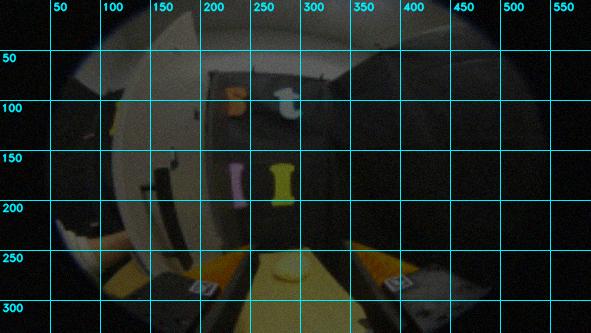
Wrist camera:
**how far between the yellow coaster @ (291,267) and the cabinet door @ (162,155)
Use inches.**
~25.1 inches

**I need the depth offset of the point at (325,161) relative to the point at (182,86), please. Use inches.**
~36.3 inches

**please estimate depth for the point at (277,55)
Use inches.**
~47.5 inches

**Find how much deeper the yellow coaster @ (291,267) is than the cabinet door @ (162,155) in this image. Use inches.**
~15.1 inches

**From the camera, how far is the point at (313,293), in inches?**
~18.1 inches

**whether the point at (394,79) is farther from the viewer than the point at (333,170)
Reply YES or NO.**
NO

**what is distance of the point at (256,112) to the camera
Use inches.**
~39.1 inches

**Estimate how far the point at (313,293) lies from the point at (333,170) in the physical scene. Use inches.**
~33.2 inches

